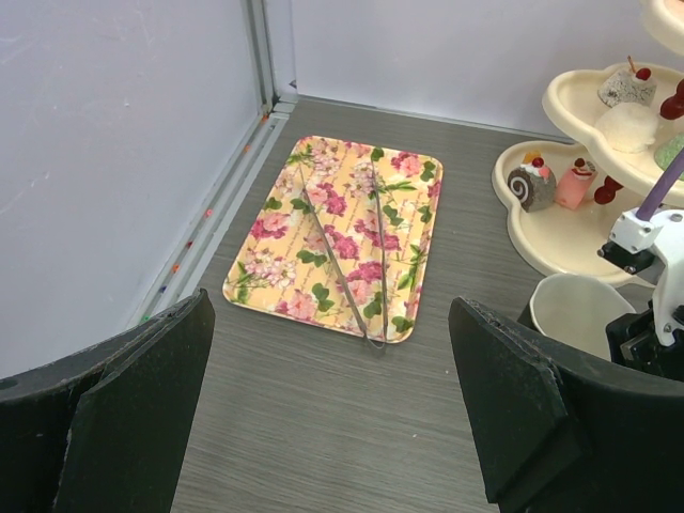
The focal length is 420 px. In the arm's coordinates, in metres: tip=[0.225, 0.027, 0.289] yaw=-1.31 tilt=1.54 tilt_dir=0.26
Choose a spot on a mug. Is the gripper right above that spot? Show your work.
Mug: pixel (571, 309)
Where the gripper would land: (335, 472)
Gap right in the image ≈ 0.204 m
Gap up in the image ≈ 0.109 m
Image right, in the arm's axes = (cos(yaw), sin(yaw)) = (cos(-1.31), sin(-1.31)) = (0.258, -0.966)
Image up, in the arm's axes = (-sin(yaw), cos(yaw)) = (0.966, 0.258)
Move = gap right × image right + gap up × image up = 0.204 × (0.258, -0.966) + 0.109 × (0.966, 0.258) = (0.158, -0.169) m
Goal = tip + move = (0.225, 0.027) + (0.158, -0.169) = (0.383, -0.142) m
Length of the move = √(0.158² + (-0.169)²) = 0.231 m
Lined up (within 0.02 m)? 0.231 ≥ 0.02, so no
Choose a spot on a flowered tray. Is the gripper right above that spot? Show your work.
Flowered tray: pixel (281, 275)
Where the gripper would land: (335, 472)
Gap right in the image ≈ -0.063 m
Gap up in the image ≈ 0.206 m
Image right, in the arm's axes = (cos(yaw), sin(yaw)) = (cos(-1.31), sin(-1.31)) = (0.258, -0.966)
Image up, in the arm's axes = (-sin(yaw), cos(yaw)) = (0.966, 0.258)
Move = gap right × image right + gap up × image up = -0.063 × (0.258, -0.966) + 0.206 × (0.966, 0.258) = (0.183, 0.114) m
Goal = tip + move = (0.225, 0.027) + (0.183, 0.114) = (0.408, 0.141) m
Length of the move = √(0.183² + 0.114²) = 0.216 m
Lined up (within 0.02 m)? 0.216 ≥ 0.02, so no
